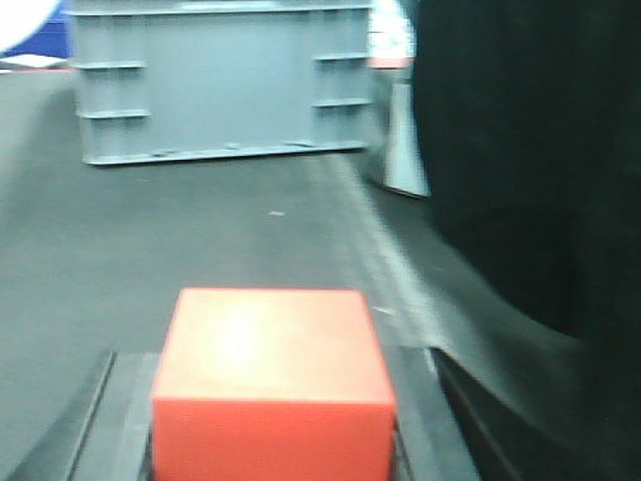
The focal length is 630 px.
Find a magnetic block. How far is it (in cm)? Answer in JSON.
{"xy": [276, 400], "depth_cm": 8.3}
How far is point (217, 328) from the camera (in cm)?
9.9
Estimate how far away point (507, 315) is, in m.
0.534
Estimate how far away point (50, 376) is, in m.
0.469
